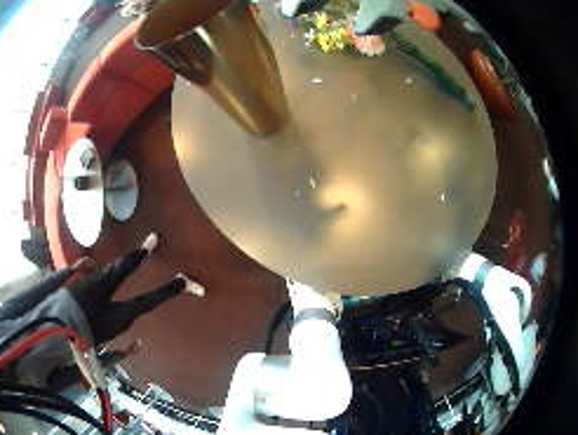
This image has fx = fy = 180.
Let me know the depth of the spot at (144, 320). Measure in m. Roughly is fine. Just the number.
1.38

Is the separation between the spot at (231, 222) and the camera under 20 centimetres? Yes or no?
No.

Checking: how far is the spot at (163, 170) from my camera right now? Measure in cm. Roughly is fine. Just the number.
121

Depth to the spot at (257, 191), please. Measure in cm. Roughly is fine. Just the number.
36

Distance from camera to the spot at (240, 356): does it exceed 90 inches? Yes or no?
No.

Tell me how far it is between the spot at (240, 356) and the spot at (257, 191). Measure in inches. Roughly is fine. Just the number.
66

